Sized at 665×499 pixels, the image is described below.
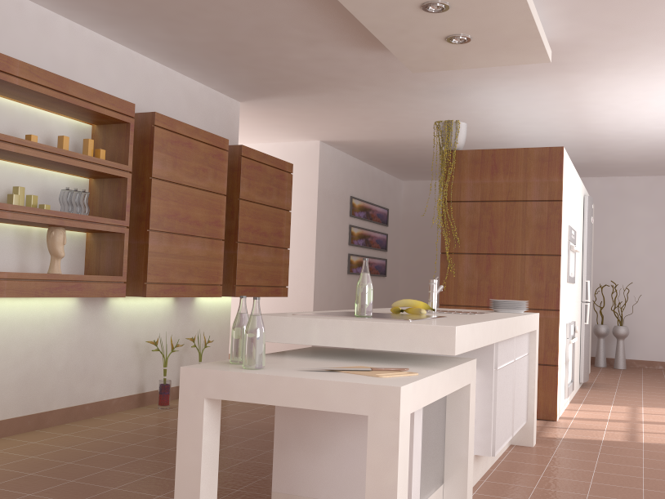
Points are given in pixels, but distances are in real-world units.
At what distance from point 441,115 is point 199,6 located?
2.95 meters

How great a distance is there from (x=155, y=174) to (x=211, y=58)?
3.35ft

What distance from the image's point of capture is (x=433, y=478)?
2.73 meters

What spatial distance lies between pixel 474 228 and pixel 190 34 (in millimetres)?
2468

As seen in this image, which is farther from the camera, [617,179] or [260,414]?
[617,179]

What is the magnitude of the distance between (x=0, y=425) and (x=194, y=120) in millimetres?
2722

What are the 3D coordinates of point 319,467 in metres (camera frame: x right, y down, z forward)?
(-0.05, 0.79, 2.62)

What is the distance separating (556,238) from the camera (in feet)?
17.2

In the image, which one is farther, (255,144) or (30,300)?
(255,144)

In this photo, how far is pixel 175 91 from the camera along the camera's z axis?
553cm

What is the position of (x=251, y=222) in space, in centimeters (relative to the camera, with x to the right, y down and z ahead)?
(-66, -22, 587)

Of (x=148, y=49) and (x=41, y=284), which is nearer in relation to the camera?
(x=41, y=284)

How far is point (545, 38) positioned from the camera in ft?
13.8

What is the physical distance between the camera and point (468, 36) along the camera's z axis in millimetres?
4089

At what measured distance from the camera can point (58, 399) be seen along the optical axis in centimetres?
448

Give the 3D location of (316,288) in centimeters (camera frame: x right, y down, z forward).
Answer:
(-17, 43, 794)

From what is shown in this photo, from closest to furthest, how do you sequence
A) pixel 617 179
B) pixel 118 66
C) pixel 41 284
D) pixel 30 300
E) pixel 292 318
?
pixel 292 318 → pixel 41 284 → pixel 30 300 → pixel 118 66 → pixel 617 179

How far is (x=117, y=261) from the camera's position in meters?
4.48

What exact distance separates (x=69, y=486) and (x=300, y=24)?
9.41ft

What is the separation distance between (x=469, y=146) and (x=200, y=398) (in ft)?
20.3

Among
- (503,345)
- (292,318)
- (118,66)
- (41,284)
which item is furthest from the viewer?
(118,66)

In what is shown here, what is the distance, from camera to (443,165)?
5.62m

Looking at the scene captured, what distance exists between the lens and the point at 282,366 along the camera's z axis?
2430mm
